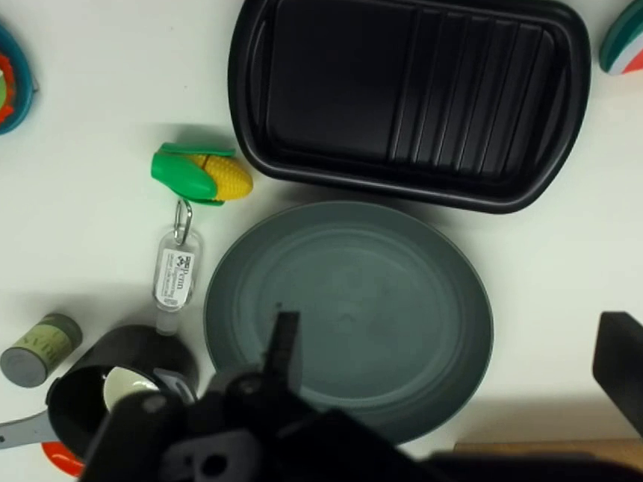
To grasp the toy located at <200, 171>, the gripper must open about 4.3 cm.
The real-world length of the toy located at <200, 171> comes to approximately 7.8 cm.
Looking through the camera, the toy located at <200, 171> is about 42.6 cm away.
